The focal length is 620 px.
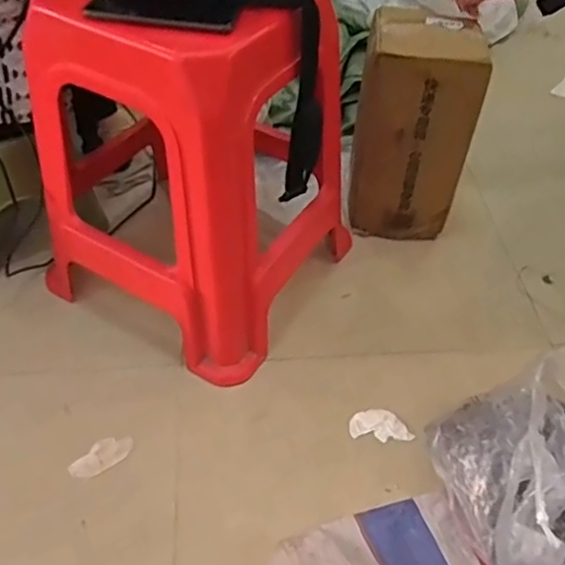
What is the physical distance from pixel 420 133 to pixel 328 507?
1.942 ft

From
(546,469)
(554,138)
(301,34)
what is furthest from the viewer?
(554,138)

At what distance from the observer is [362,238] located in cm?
117.0

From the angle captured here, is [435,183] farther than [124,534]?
Yes

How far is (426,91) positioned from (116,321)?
0.614 meters

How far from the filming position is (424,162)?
1038 mm

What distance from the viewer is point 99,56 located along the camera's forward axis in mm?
703

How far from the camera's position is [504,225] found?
1.244m

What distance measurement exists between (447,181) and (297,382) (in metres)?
0.445

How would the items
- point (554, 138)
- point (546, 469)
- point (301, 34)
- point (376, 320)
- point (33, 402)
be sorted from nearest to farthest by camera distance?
point (546, 469) < point (301, 34) < point (33, 402) < point (376, 320) < point (554, 138)

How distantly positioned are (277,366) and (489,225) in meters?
0.588

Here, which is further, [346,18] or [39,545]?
[346,18]

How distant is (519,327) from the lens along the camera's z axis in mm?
1047

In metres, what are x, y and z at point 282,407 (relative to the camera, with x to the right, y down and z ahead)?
(0.000, 0.181, 0.903)

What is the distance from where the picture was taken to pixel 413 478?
0.853 meters

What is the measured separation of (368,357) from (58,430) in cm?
47.1

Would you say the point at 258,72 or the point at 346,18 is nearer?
the point at 258,72

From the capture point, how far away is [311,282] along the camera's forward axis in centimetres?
106.6

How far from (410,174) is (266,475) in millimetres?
552

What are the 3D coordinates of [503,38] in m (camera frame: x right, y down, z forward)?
(0.652, -0.720, 1.781)

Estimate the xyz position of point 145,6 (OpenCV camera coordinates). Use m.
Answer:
(-0.169, -0.340, 0.758)

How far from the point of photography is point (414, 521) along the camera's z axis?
2.685ft

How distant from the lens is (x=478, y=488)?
78.0 centimetres
